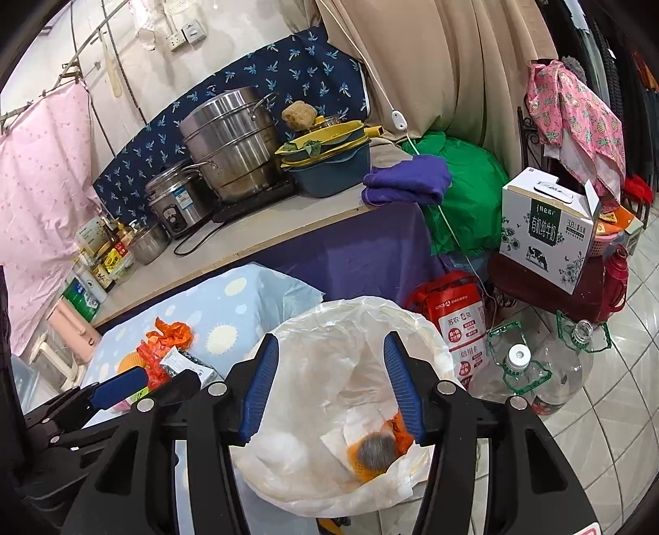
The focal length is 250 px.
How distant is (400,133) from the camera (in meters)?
0.80

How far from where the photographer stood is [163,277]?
640mm

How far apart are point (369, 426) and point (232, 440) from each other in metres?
0.41

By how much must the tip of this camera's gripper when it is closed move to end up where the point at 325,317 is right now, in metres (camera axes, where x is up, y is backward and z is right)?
(-0.016, -0.200, -0.008)

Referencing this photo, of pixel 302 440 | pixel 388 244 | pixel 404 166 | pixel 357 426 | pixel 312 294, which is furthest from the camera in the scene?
pixel 388 244

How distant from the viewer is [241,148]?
0.61 meters

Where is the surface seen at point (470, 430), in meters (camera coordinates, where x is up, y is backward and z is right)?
(-0.044, -0.056, 0.040)

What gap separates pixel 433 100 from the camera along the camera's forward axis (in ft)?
2.19

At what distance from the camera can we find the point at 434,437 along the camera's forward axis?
2.43 inches

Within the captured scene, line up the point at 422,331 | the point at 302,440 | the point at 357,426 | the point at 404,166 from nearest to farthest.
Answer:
the point at 422,331, the point at 302,440, the point at 357,426, the point at 404,166

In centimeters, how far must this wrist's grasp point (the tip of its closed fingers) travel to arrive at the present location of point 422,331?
15.7

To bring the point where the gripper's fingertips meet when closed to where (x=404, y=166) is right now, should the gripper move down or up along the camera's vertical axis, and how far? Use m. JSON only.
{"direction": "up", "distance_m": 0.276}

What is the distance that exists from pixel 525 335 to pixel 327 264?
2.994 ft

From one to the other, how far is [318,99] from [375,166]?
1.303 ft

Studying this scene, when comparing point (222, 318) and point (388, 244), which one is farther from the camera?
point (388, 244)

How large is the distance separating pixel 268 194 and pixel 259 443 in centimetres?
62.1

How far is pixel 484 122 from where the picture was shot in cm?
73.1

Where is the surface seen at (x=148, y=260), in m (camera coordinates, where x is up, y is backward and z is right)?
(0.066, -0.824, -0.728)

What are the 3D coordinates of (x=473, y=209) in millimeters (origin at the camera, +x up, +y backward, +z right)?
(174, -573, 370)

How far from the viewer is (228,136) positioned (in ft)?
1.90

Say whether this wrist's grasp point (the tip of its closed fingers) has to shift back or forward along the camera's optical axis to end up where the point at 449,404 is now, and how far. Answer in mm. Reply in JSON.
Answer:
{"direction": "back", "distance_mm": 62}

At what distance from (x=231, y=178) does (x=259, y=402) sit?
70.2 cm

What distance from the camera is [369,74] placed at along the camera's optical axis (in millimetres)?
671

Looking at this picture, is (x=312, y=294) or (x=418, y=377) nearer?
(x=418, y=377)

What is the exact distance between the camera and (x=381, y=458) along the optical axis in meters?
0.33

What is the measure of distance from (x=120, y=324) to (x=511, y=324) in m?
1.12

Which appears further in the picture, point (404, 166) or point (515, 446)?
point (404, 166)
